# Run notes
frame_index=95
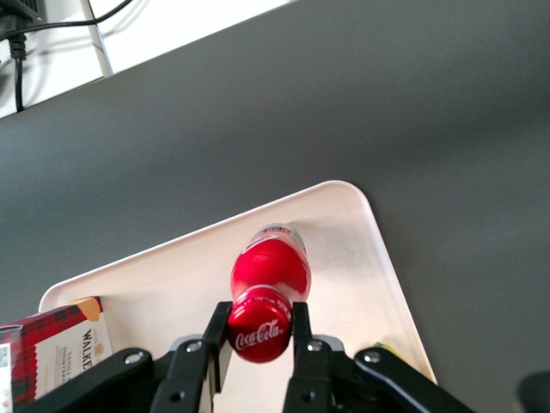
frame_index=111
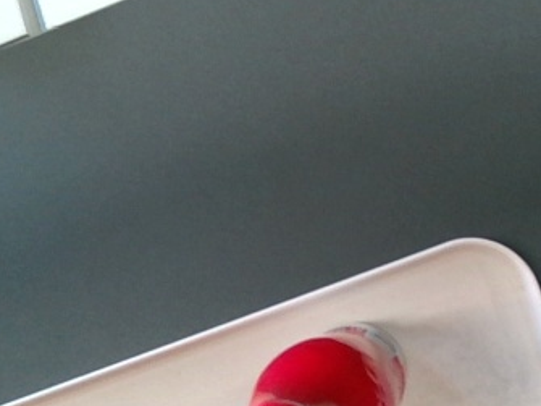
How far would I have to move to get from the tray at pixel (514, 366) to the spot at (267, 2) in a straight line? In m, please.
0.237
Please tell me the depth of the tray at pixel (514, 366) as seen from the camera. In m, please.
0.298
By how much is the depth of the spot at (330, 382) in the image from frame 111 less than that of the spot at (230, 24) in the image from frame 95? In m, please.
0.164
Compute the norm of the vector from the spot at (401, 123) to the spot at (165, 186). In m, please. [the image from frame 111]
0.134
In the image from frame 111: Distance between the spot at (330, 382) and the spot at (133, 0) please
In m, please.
0.270
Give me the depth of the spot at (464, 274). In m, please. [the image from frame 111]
0.311
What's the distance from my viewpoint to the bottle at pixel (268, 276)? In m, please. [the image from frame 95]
0.175
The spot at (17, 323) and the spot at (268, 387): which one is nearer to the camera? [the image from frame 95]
spot at (17, 323)
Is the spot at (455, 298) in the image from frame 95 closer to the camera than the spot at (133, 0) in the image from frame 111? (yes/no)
yes
